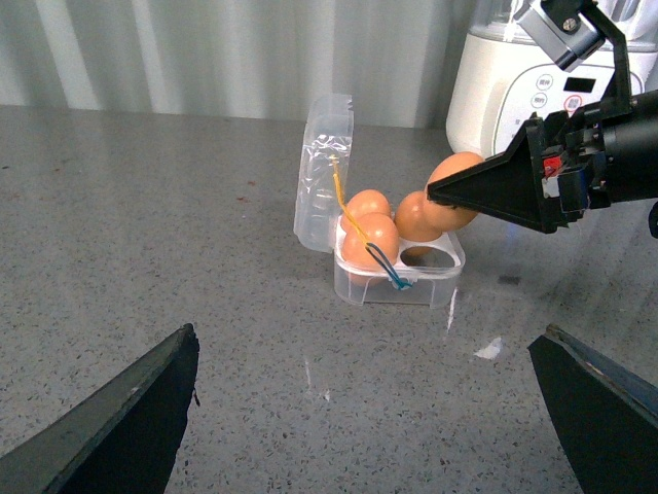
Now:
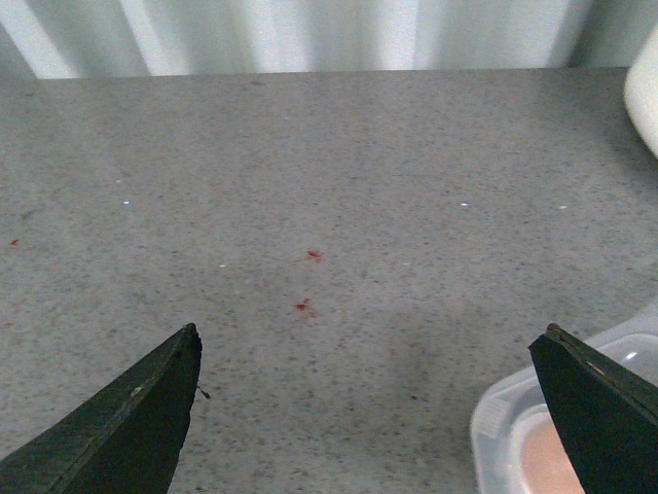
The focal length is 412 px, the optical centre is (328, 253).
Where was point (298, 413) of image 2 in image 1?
[231, 230]
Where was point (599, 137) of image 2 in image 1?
[435, 154]
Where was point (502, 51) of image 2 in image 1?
[387, 114]
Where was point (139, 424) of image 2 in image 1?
on the gripper
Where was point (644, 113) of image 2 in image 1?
[449, 134]
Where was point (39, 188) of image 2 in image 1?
[73, 151]
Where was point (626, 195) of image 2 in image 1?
hidden
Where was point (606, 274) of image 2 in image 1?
hidden
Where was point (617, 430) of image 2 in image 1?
on the gripper
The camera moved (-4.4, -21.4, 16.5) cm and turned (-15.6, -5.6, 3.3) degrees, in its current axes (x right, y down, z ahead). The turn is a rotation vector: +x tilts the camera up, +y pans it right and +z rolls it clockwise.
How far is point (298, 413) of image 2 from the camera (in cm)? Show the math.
In image 1: (231, 230)
Lens distortion: small
Without the rotation = (231, 230) rotated by (15.6, 5.6, -3.3) degrees = (264, 119)
Parallax in y = 119 − 413 = -294 px
Pixels from centre = 119 − 253 = -134 px
Depth = (focal length × move down − pixels from centre × move ahead) ÷ parallax = (412 × (-21.4) − (-134) × 16.5) ÷ (-294) = (-8816.8 − (-2211)) ÷ (-294) = -6605.8 ÷ (-294) = 22.5 cm
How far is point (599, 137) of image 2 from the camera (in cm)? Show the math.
In image 1: (435, 154)
Lens distortion: small
Without the rotation = (435, 154) rotated by (15.6, 5.6, -3.3) degrees = (485, 9)
Parallax in y = 9 − 137 = -128 px
Pixels from centre = 9 − 253 = -244 px
Depth = (focal length × move down − pixels from centre × move ahead) ÷ parallax = (412 × (-21.4) − (-244) × 16.5) ÷ (-128) = (-8816.8 − (-4026)) ÷ (-128) = -4790.8 ÷ (-128) = 37.4 cm
